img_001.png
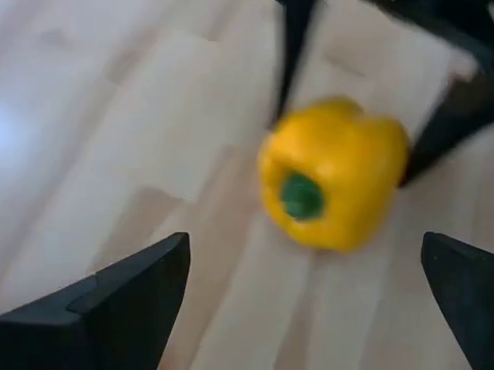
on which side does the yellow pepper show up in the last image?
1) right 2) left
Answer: 1
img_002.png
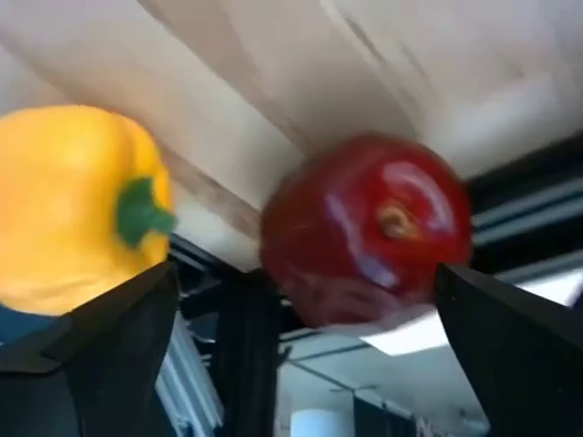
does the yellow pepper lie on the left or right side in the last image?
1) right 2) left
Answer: 2
